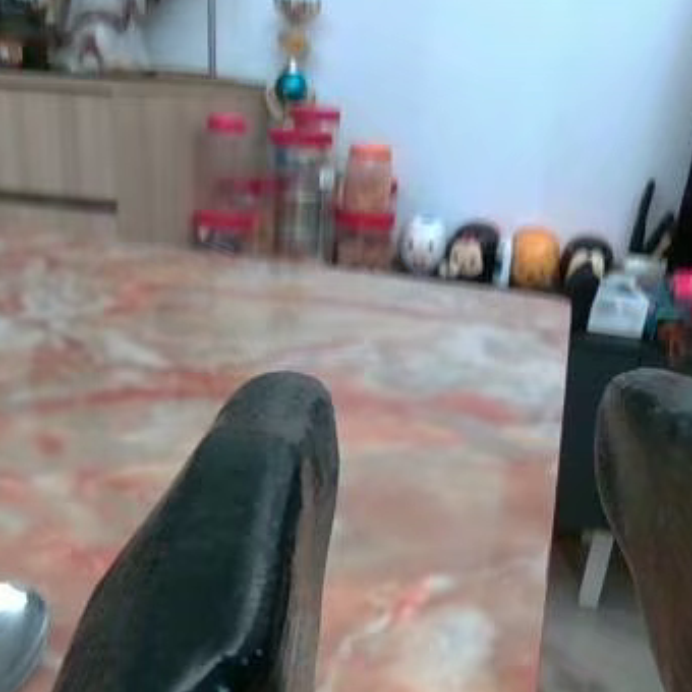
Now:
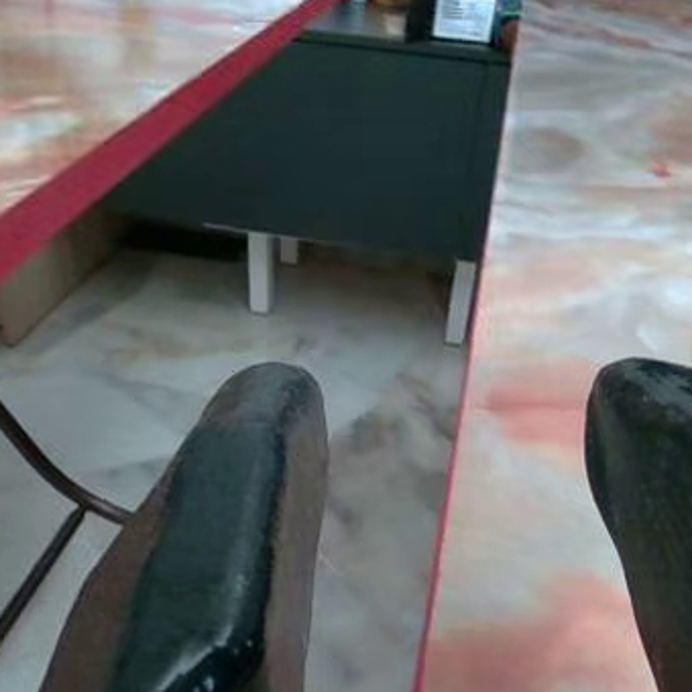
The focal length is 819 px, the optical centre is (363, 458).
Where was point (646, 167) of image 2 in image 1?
out of view
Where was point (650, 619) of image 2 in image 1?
on the gripper
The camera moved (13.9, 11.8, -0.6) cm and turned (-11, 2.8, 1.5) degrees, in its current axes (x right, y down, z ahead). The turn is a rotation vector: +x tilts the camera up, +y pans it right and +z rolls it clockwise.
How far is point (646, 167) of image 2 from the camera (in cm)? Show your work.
Same point in image 1: out of view, so can't triangulate
Estimated depth ≈ 35.5 cm
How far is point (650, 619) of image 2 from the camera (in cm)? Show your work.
Same point in image 1: it moves with the camera, so can't triangulate
Estimated depth ≈ 9.1 cm
